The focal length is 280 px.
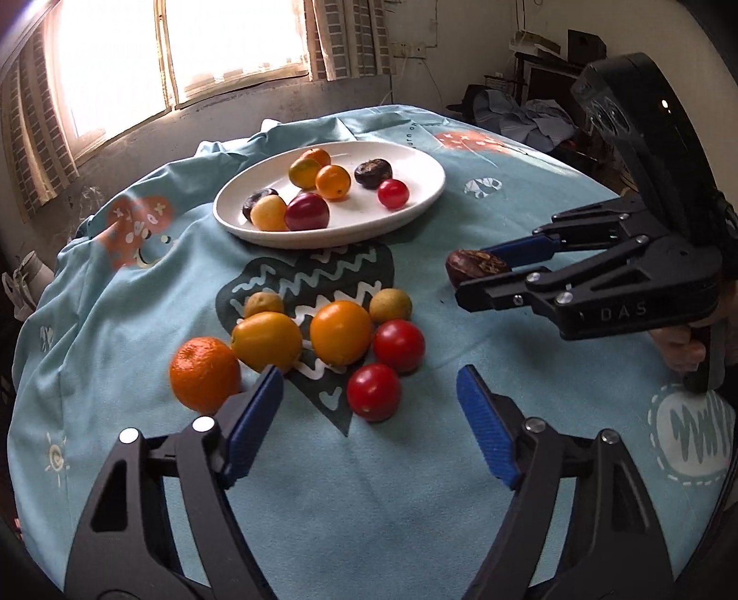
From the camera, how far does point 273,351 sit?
14.8cm

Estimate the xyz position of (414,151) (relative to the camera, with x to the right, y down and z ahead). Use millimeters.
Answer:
(58, -183, 331)

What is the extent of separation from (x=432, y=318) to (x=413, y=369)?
1.62 inches

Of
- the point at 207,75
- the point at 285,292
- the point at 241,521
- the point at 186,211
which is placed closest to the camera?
the point at 241,521

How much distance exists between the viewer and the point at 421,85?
1070 millimetres

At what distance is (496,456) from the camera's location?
69 millimetres

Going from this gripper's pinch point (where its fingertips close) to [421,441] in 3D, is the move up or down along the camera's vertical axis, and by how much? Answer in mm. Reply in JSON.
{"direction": "down", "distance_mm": 42}

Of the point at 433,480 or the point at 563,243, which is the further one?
the point at 563,243

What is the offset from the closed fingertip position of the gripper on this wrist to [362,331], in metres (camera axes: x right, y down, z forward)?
(-0.003, -0.013, 0.027)

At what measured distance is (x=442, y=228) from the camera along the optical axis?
0.823 ft

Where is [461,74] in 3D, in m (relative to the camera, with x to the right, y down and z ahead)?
(0.480, -1.129, 1.087)

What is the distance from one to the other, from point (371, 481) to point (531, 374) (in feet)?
0.369

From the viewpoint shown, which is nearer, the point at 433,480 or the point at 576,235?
the point at 433,480

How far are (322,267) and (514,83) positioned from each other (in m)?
1.636

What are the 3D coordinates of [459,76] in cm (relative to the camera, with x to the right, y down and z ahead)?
(46.7, -111.6, 109.3)

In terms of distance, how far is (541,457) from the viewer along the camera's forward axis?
0.177 ft

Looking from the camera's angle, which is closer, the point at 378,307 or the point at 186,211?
the point at 378,307

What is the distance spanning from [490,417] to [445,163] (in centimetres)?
34.8

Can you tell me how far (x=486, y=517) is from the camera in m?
0.096

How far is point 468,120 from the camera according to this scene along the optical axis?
3.450 ft

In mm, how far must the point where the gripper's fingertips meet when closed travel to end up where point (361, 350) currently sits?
26

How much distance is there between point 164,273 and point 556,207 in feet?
1.426

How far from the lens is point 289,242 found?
21.3cm

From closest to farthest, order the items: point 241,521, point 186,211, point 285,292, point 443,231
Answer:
point 241,521 < point 285,292 < point 443,231 < point 186,211

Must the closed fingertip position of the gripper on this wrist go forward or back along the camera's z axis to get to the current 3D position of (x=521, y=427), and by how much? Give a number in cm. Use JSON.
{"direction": "back", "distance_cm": 6.3}

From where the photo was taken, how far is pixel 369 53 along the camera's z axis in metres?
0.773

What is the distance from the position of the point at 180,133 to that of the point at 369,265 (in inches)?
42.04
